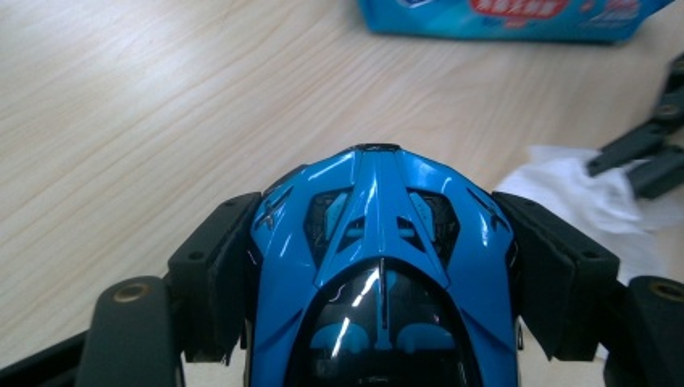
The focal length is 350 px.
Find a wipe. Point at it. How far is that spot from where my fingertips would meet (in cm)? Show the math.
Where the fingertips would meet: pixel (372, 217), depth ≈ 11.4 cm
Wipe: pixel (571, 20), depth ≈ 22.7 cm
Ahead = object depth - fingertip depth = 22.7 - 11.4 = 11.3 cm
Right of the fingertips ≈ 14.0 cm
Down from the fingertips ≈ -12.1 cm
Total distance = √(ahead² + right² + down²) = √(11.3² + 14.0² + (-12.1)²) = 21.7 cm
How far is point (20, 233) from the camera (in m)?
0.160
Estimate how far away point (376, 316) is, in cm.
6.8
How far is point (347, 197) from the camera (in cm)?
7.9
